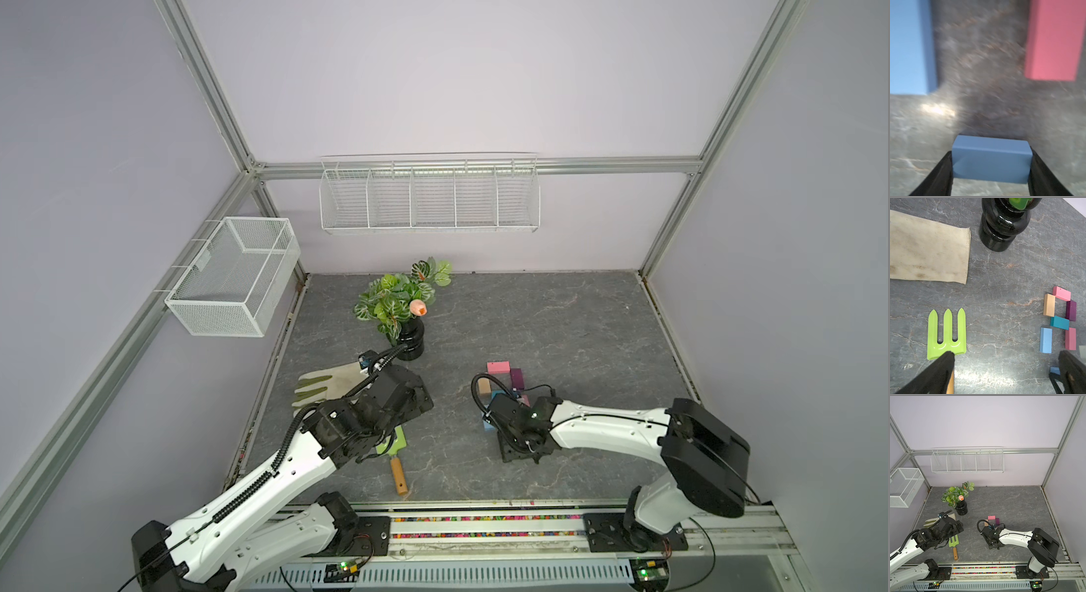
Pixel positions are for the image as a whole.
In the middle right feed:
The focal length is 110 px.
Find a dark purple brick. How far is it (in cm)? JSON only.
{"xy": [1071, 310], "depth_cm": 35.0}
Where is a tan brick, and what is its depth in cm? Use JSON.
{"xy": [1049, 304], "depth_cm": 31.9}
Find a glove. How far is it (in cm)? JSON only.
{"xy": [913, 248], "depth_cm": 22.1}
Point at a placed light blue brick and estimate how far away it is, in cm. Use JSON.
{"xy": [1046, 340], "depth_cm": 29.6}
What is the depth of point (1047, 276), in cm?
35.2
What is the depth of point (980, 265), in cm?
27.5
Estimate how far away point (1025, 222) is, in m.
0.22
